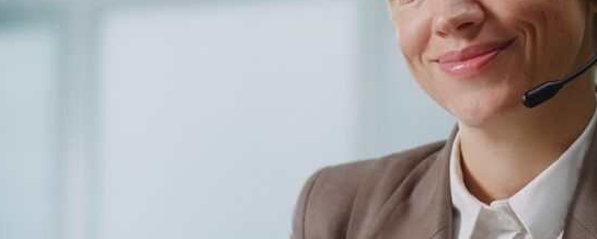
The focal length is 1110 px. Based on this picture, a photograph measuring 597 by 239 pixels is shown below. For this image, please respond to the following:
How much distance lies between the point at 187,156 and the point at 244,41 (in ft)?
2.12

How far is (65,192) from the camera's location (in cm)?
574

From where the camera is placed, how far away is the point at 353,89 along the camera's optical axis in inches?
202

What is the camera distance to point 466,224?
0.94 m

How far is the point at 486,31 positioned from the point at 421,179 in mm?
237

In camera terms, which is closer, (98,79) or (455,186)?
(455,186)

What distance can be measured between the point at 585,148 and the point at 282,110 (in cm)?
441

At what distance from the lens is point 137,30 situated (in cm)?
573

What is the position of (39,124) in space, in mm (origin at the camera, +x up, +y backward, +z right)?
(-24, -5858, -1347)

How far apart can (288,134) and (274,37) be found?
0.48 meters

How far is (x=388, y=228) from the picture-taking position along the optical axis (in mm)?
980

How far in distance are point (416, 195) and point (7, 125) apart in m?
5.22

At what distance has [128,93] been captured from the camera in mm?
5703

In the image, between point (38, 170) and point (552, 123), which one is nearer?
point (552, 123)

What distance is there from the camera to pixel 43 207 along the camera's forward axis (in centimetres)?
578

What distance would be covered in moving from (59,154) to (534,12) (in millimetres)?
5132

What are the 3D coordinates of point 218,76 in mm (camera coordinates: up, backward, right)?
(214, -5504, -394)

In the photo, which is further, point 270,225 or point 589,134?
point 270,225

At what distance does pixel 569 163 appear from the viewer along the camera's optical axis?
0.92m

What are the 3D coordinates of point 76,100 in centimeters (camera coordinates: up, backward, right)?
(10, -580, -115)

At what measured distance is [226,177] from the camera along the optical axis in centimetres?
544
